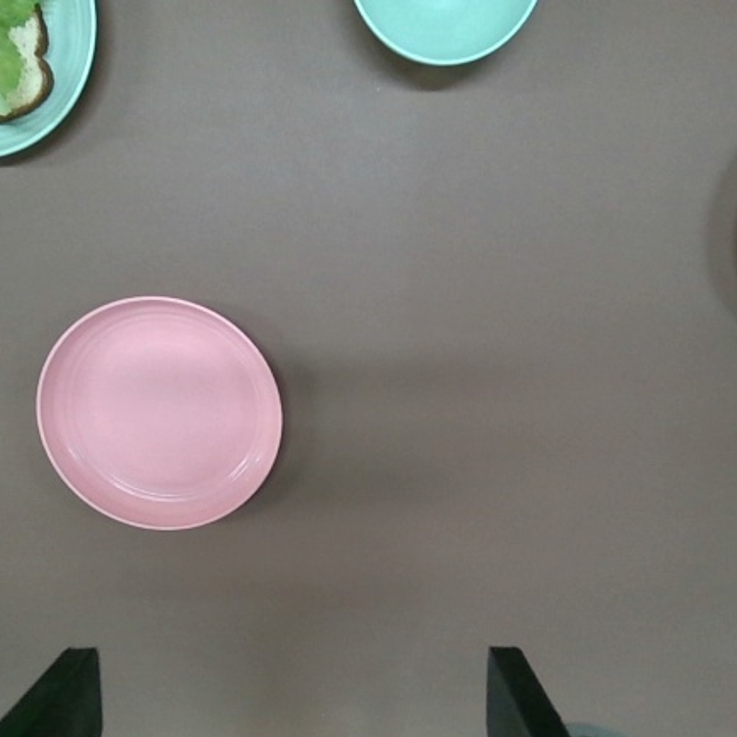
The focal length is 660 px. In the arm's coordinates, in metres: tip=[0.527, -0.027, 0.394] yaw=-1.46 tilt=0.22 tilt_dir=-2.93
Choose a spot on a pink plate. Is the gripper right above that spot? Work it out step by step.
Pink plate: at (160, 414)
Spot straight below the gripper: (313, 344)
Error right in the image ~ -0.131 m
Error up in the image ~ -0.056 m
Image right, in the arm's axes = (cos(yaw), sin(yaw)) = (cos(-1.46), sin(-1.46)) = (0.111, -0.994)
Image up, in the arm's axes = (-sin(yaw), cos(yaw)) = (0.994, 0.111)
Move = error right * image right + error up * image up = -0.131 * (0.111, -0.994) + (-0.056) * (0.994, 0.111) = (-0.070, 0.124) m
Goal = tip + move = (0.527, -0.027) + (-0.070, 0.124) = (0.457, 0.097) m
Distance to move = sqrt((-0.070)**2 + 0.124**2) = 0.142 m
Lined up (within 0.02 m)? 0.142 >= 0.02, so no
